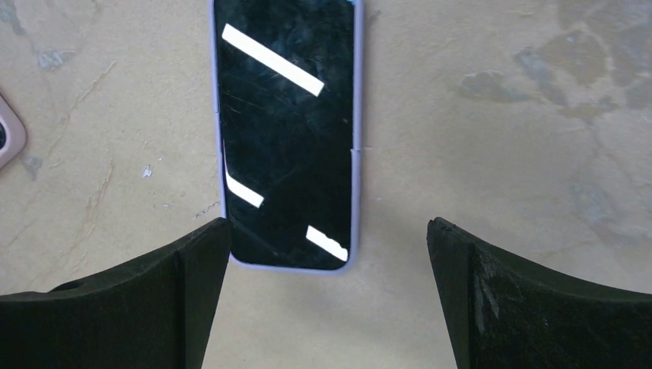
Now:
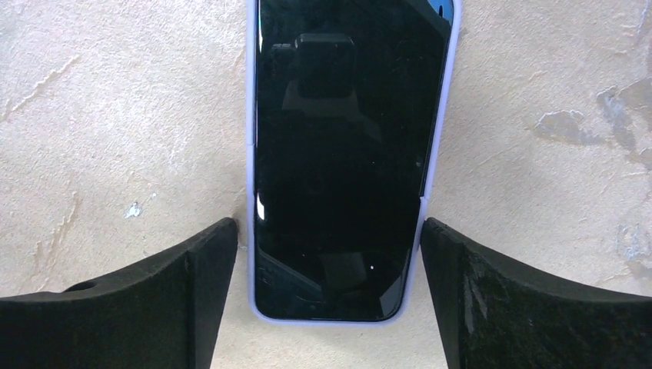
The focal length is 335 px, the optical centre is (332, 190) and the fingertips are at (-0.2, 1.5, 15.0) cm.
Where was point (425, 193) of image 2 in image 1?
[354, 146]
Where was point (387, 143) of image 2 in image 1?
[319, 106]
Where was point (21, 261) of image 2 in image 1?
[79, 211]
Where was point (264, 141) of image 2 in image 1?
[226, 109]
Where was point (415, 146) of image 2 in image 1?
[343, 107]
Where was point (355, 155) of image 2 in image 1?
[295, 118]
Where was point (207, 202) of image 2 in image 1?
[196, 164]
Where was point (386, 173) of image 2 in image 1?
[322, 132]
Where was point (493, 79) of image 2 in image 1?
[409, 49]
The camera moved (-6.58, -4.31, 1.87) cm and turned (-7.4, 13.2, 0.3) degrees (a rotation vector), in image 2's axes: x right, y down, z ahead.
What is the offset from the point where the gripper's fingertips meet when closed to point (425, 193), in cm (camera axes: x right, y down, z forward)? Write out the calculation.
Match in image 1: (354, 146)
Lens distortion: small
Corrected for the turn = (354, 146) rotated by (7.4, -13.2, -0.3) degrees = (275, 100)
Parallax in x = 275 − 425 = -150 px
Pixels from centre = 275 − 332 = -57 px
Depth = (focal length × move right − pixels from centre × move ahead) / parallax = (335 × (-6.58) − (-57) × 1.87) / (-150) = (-2204.3 − (-106.59)) / (-150) = -2097.71 / (-150) = 14.0 cm
Right of the camera = (x − centre x) × depth / focal length = (425 − 332) × 14.0 / 335 = 3.9 cm
Down from the camera = (y − centre y) × depth / focal length = (193 − 190) × 14.0 / 335 = 0.1 cm
Offset = (right, down, depth) − fingertips = (3.9, 0.1, 14.0) − (-0.2, 1.5, 15.0) = (4.1, -1.4, -1.0) cm
Between the fingers? maybe
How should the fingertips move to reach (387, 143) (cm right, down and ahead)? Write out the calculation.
Match in image 1: (319, 106)
Lens distortion: small
Corrected for the turn = (319, 106) rotated by (7.4, -13.2, -0.3) degrees = (237, 54)
Parallax in x = 237 − 387 = -150 px
Pixels from centre = 237 − 332 = -95 px
Depth = (focal length × move right − pixels from centre × move ahead) / parallax = (335 × (-6.58) − (-95) × 1.87) / (-150) = (-2204.3 − (-177.65)) / (-150) = -2026.65 / (-150) = 13.5 cm
Right of the camera = (x − centre x) × depth / focal length = (387 − 332) × 13.5 / 335 = 2.2 cm
Down from the camera = (y − centre y) × depth / focal length = (143 − 190) × 13.5 / 335 = -1.9 cm
Offset = (right, down, depth) − fingertips = (2.2, -1.9, 13.5) − (-0.2, 1.5, 15.0) = (2.4, -3.4, -1.5) cm
Between the fingers? no
